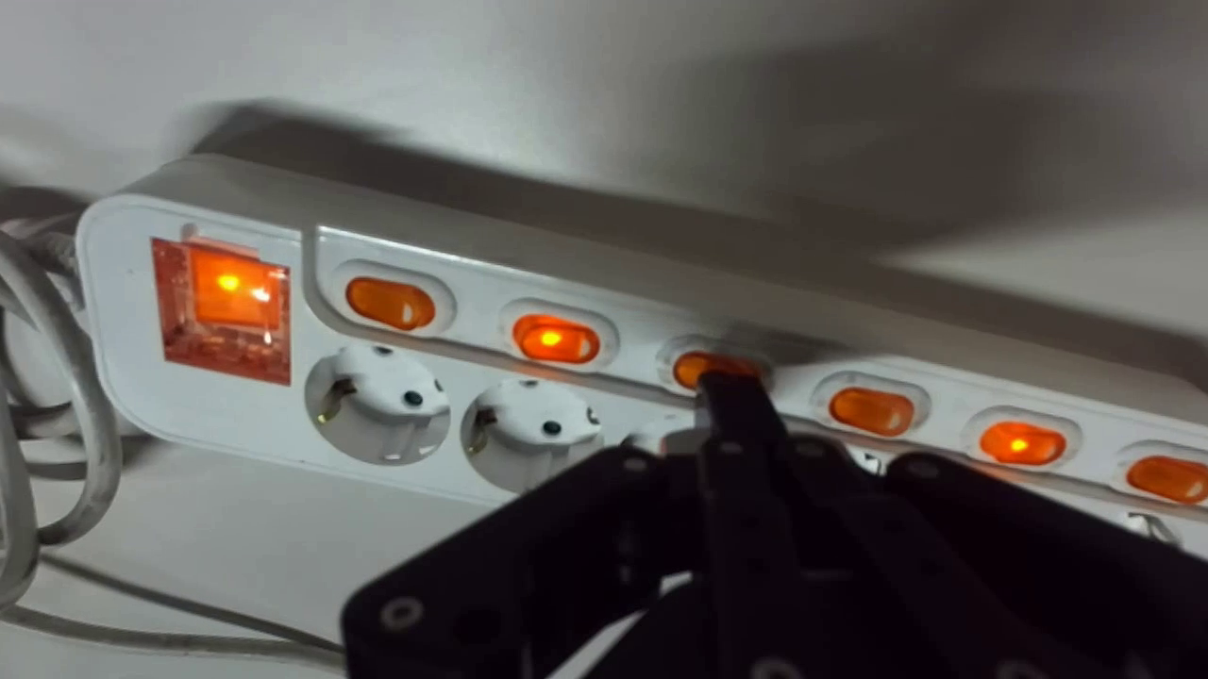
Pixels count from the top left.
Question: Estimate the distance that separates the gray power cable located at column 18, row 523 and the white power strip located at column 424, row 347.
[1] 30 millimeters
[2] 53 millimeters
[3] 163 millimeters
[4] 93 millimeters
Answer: [3]

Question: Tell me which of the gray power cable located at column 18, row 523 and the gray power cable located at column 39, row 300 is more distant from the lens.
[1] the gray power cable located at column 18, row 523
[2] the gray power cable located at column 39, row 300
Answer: [1]

